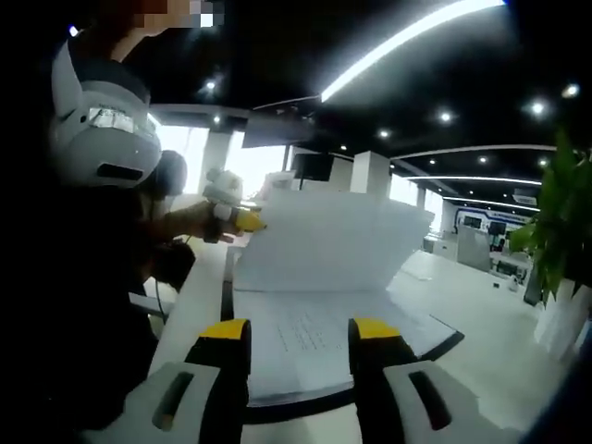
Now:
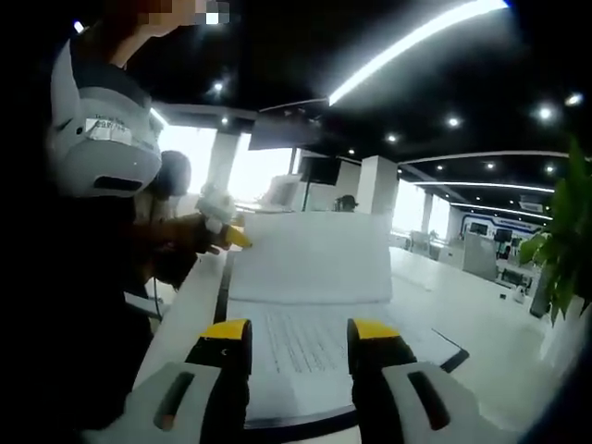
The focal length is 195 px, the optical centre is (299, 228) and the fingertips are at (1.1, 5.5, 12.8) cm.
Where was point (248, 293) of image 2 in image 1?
[253, 284]
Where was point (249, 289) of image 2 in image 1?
[254, 279]
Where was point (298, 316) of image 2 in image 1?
[303, 303]
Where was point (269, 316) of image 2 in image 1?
[275, 304]
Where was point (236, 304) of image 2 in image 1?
[241, 295]
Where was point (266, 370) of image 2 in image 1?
[273, 350]
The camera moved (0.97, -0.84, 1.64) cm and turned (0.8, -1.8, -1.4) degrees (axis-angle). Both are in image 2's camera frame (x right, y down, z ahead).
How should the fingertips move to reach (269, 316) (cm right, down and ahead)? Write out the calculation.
Same point in image 1: (275, 304)
Lens distortion: too large to triangulate
Depth by eye ≈ 23.7 cm
Right of the camera ≈ -3.9 cm
Down from the camera ≈ 11.6 cm
Offset = (right, down, depth) - fingertips = (-3.9, 11.6, 23.7) - (1.1, 5.5, 12.8) = (-5.0, 6.1, 10.9) cm
Between the fingers? no
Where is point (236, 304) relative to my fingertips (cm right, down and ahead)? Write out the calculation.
Same point in image 1: (241, 295)
Lens distortion: too large to triangulate
Depth by eye ≈ 24.8 cm
Right of the camera ≈ -8.8 cm
Down from the camera ≈ 10.6 cm
Offset = (right, down, depth) - fingertips = (-8.8, 10.6, 24.8) - (1.1, 5.5, 12.8) = (-9.9, 5.1, 12.0) cm
Between the fingers? no
